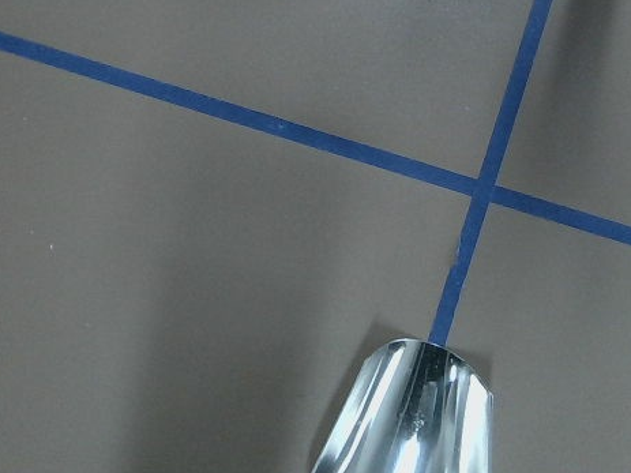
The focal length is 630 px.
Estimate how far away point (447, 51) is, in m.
0.353
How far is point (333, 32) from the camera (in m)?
0.353
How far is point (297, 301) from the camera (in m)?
0.348
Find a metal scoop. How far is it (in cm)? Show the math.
Pixel: (402, 464)
Edges: (330, 434), (489, 434)
Size in the image = 489 − 330 = 159 px
Physical size ≈ 8.3 cm
Distance = focal length × physical size ÷ size in the image = 630 × 8.3 ÷ 159 = 32.9 cm
